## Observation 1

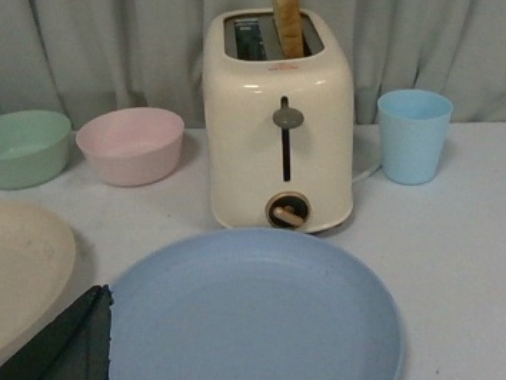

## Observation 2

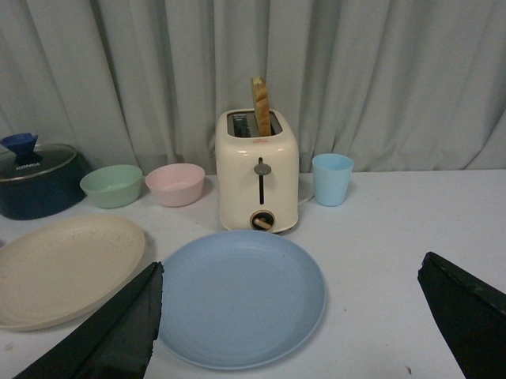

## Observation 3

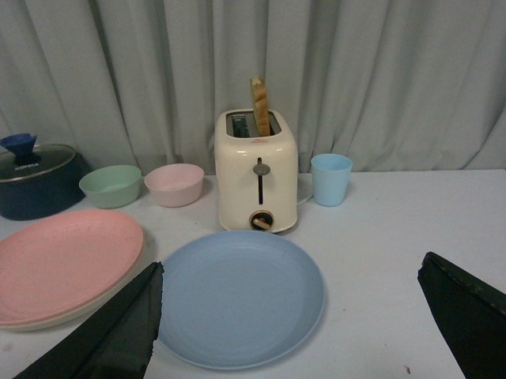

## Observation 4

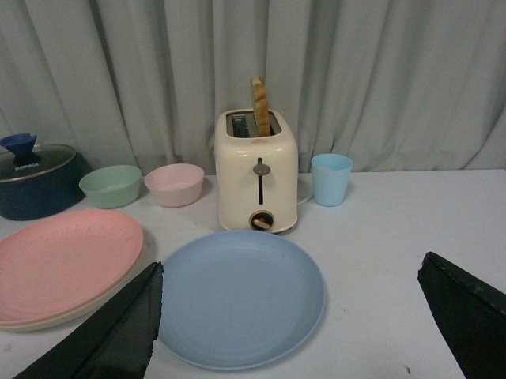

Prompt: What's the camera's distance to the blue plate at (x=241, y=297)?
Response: about 16.2 inches

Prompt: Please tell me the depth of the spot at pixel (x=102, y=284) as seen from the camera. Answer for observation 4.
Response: about 17.2 inches

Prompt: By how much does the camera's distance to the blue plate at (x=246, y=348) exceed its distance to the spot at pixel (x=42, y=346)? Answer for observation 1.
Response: about 13.3 inches

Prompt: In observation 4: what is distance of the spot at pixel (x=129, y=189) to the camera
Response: about 24.0 inches

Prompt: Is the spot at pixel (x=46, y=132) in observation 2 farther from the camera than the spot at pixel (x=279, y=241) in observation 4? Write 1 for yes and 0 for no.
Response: 1

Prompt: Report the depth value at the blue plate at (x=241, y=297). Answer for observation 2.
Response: about 16.2 inches

